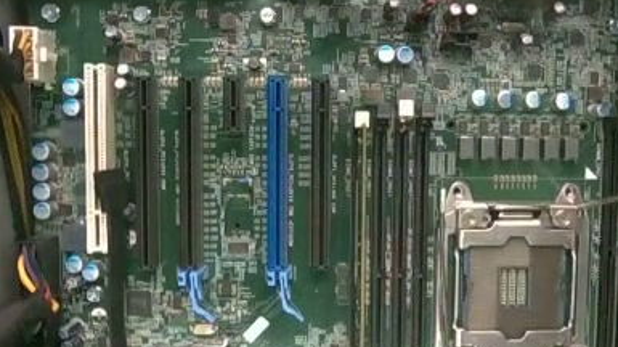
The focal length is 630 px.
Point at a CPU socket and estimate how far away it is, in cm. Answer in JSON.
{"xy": [512, 265], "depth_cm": 31.1}
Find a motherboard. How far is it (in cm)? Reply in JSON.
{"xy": [369, 175], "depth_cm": 30.5}
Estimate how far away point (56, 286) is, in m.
0.29
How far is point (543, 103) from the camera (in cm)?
31.0
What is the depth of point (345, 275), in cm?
30.9
